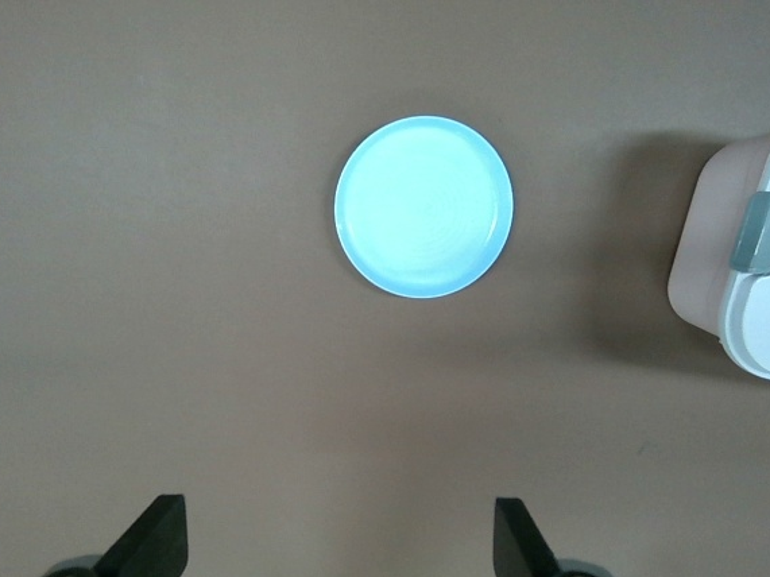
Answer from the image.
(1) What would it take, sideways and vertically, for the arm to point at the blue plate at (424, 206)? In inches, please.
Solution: 2.6 inches to the right, then 6.2 inches up
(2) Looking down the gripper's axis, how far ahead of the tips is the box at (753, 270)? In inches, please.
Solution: ~10.5 inches
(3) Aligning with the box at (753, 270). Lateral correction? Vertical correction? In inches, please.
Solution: 12.6 inches to the right, then 3.4 inches up
